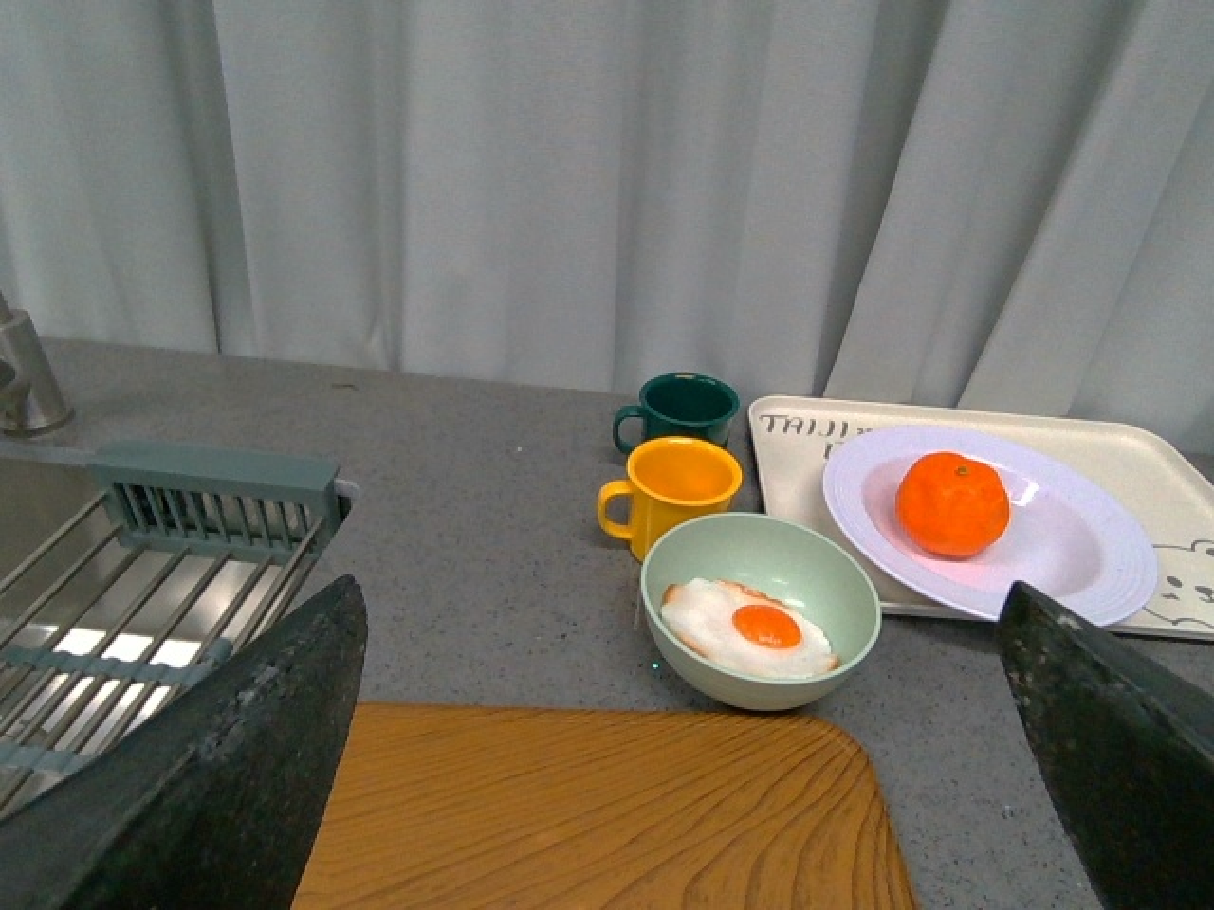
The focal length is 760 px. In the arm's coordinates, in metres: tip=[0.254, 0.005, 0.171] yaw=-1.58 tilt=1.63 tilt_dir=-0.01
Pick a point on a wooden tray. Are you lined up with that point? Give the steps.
Wooden tray: at (461, 806)
Where the gripper would land, going straight down: below the picture
Gap right in the picture ~ -0.071 m
Gap up in the picture ~ 0.162 m
Picture right, in the arm's axes = (cos(yaw), sin(yaw)) = (cos(-1.58), sin(-1.58)) = (-0.009, -1.000)
Picture up, in the arm's axes = (-sin(yaw), cos(yaw)) = (1.000, -0.009)
Move = gap right * picture right + gap up * picture up = -0.071 * (-0.009, -1.000) + 0.162 * (1.000, -0.009) = (0.163, 0.070) m
New position = tip + move = (0.254, 0.005) + (0.163, 0.070) = (0.417, 0.075) m
Distance to move = sqrt(0.163**2 + 0.070**2) = 0.177 m
Lined up (within 0.02 m)? 0.177 >= 0.02, so no
